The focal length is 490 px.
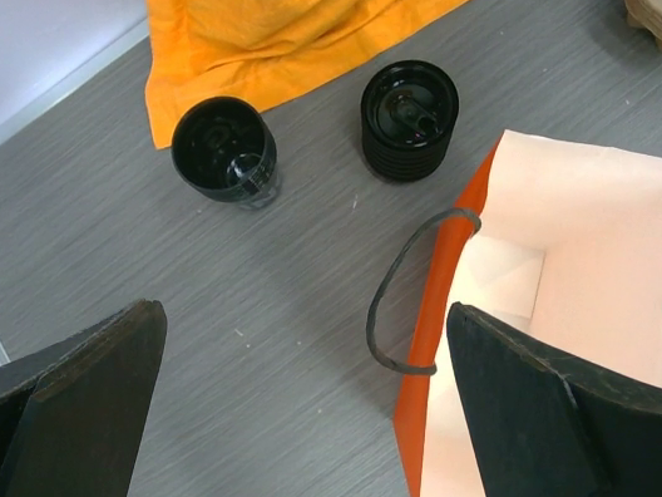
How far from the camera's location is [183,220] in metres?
0.559

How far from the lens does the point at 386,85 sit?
0.469 m

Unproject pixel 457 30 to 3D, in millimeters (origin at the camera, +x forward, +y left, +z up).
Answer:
(562, -143, 248)

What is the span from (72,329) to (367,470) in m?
0.363

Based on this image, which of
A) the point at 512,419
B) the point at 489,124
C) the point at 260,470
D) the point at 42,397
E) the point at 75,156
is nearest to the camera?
the point at 42,397

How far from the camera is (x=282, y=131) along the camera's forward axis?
1.852 feet

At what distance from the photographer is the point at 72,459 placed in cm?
9.0

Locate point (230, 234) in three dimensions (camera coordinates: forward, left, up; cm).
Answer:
(55.1, 11.4, 1.6)

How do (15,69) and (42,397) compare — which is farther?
(15,69)

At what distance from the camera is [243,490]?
50.6 centimetres

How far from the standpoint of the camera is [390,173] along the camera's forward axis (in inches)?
20.37

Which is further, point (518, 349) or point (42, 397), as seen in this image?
point (518, 349)

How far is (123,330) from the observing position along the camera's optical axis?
11.6 cm

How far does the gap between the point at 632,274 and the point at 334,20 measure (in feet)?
1.266

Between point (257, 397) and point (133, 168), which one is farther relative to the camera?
point (133, 168)

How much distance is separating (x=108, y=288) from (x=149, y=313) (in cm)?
47.0

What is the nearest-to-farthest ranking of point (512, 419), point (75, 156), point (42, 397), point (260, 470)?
point (42, 397)
point (512, 419)
point (260, 470)
point (75, 156)

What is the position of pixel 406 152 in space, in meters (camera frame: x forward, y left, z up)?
(0.460, -0.070, 0.089)

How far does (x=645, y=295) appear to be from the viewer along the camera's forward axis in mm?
281

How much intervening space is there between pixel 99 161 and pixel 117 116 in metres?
0.059

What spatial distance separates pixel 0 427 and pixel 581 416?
88mm

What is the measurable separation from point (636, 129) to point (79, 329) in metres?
0.648

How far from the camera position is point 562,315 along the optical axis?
0.420m
